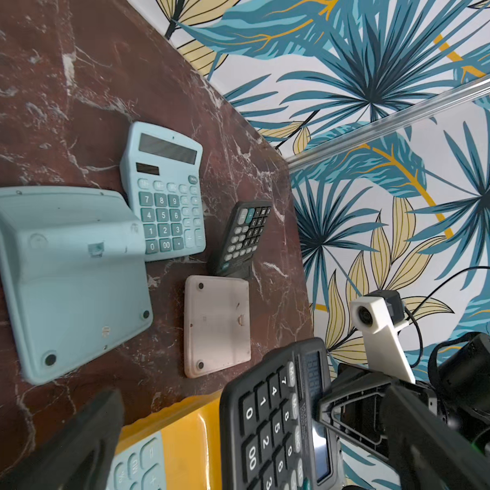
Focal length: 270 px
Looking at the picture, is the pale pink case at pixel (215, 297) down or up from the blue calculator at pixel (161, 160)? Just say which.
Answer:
down
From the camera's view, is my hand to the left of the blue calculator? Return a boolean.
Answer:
false
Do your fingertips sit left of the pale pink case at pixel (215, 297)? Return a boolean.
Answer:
false
